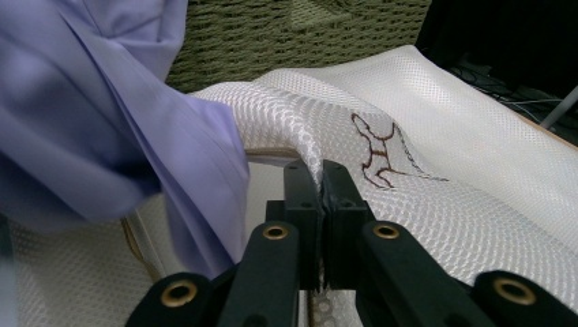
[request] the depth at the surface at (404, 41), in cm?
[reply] 41.7 cm
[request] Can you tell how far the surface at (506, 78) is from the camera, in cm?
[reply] 165.9 cm
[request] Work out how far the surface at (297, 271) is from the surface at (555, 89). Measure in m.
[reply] 2.059 m
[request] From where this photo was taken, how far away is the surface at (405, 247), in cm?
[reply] 6.4 cm
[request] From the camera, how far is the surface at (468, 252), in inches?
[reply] 6.5 in
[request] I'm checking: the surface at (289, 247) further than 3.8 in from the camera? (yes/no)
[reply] no
